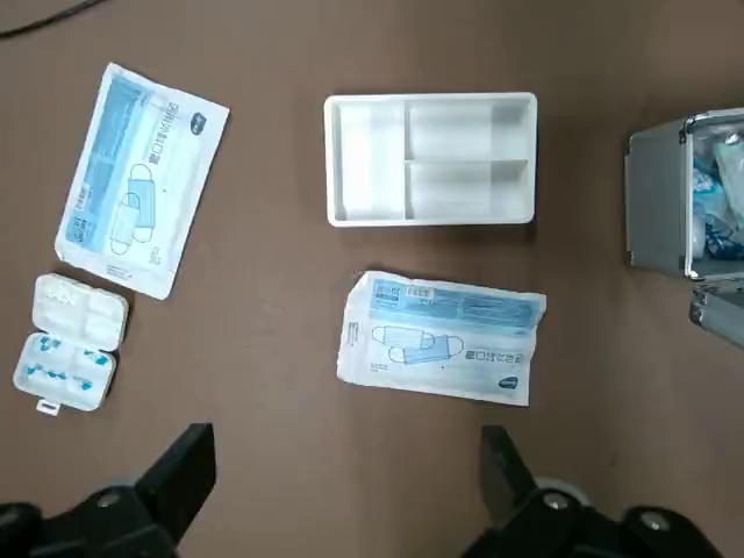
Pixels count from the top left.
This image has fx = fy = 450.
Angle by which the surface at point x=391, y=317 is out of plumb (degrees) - 88 degrees
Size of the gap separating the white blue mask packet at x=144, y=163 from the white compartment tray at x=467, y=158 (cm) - 11.7 cm
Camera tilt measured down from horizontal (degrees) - 83 degrees
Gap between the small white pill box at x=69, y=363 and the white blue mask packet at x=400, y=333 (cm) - 26.4 cm
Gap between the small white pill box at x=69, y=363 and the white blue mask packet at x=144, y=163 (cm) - 1.2 cm
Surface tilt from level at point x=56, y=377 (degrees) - 5 degrees
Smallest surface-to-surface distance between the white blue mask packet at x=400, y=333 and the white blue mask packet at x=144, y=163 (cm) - 20.8 cm
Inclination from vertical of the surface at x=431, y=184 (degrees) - 90 degrees
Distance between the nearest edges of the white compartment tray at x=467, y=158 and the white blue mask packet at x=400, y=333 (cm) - 5.4 cm
